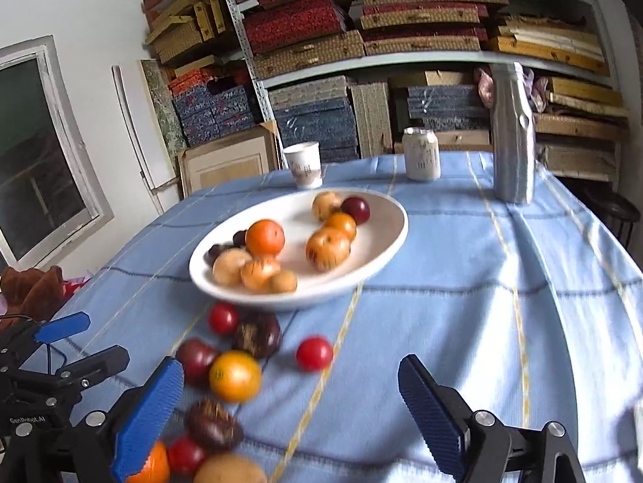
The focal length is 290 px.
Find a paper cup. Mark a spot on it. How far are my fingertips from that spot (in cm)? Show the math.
Where the fingertips would meet: pixel (294, 359), depth ≈ 12.9 cm
Paper cup: pixel (304, 162), depth ≈ 51.7 cm
Ahead = object depth - fingertip depth = 51.7 - 12.9 = 38.8 cm
Right of the fingertips ≈ 2.2 cm
Down from the fingertips ≈ -25.9 cm
Straight-line distance = sqrt(ahead^2 + right^2 + down^2) = sqrt(38.8^2 + 2.2^2 + (-25.9)^2) = 46.7 cm
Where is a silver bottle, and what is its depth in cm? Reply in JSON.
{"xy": [512, 123], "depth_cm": 26.4}
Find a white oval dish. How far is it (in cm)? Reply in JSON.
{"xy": [312, 293], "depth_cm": 22.4}
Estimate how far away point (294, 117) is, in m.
1.282
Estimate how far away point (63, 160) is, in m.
1.015
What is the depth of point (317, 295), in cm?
22.5
